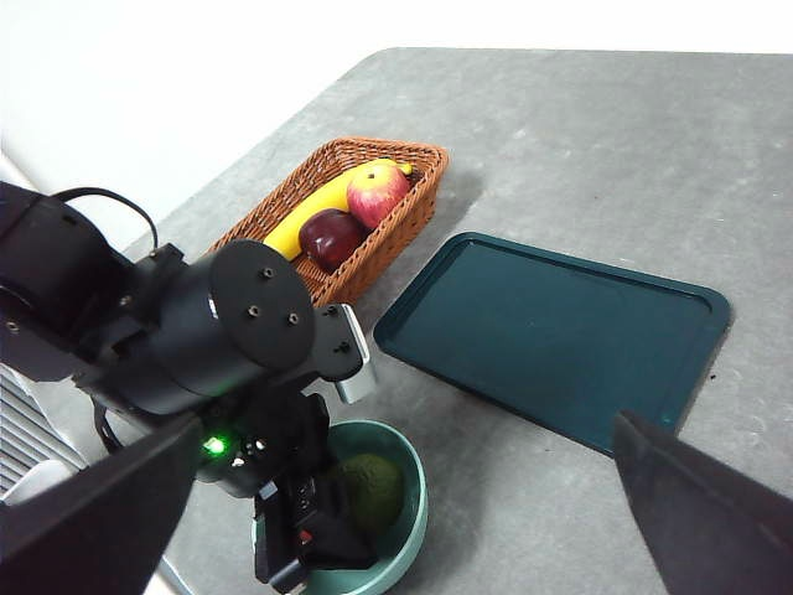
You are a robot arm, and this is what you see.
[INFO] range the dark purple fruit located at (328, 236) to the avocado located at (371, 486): 10.9 in
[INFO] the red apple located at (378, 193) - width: 2.8 in
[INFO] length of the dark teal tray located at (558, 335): 10.6 in
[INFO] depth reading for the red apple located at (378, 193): 22.5 in
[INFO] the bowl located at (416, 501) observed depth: 14.8 in
